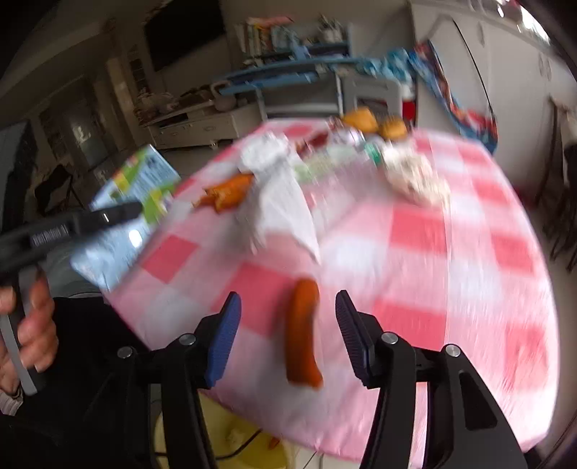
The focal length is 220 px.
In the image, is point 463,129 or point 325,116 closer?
point 463,129

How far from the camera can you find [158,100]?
1.72m

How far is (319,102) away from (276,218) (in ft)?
4.96

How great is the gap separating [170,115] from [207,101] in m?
0.58

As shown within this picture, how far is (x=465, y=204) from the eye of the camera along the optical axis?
0.634ft

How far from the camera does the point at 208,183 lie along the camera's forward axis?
30.9 centimetres

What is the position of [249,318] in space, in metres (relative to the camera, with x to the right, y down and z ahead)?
(-0.029, 0.055, 0.153)

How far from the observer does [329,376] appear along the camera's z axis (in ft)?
0.38

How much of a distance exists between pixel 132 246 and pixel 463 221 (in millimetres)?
323

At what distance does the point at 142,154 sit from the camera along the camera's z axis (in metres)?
0.16

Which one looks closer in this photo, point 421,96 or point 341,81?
point 421,96

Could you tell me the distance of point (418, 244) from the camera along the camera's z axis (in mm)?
171

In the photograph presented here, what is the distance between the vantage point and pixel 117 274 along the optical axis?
0.15 metres

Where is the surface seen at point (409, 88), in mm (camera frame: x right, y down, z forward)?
(620, -792, 802)

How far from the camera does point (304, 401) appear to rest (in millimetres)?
106

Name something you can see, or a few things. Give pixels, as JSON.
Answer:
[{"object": "yellow bin", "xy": [231, 433]}]

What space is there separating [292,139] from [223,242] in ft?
0.84

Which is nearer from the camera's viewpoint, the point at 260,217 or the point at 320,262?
the point at 260,217
